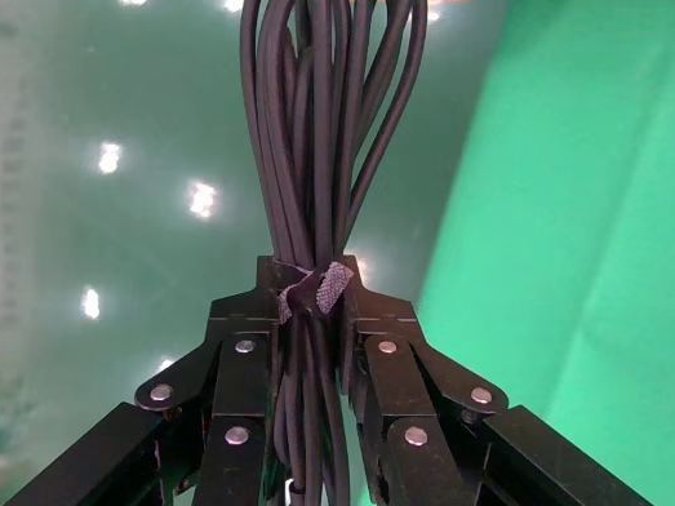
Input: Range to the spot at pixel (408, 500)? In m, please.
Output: 0.082 meters
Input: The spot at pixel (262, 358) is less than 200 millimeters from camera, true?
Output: yes
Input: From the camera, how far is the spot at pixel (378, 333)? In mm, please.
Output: 130 millimeters
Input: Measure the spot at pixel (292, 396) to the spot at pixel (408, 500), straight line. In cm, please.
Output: 7.3 centimeters
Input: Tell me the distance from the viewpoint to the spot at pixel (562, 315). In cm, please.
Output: 38.7 centimeters
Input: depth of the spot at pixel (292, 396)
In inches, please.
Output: 6.0 inches
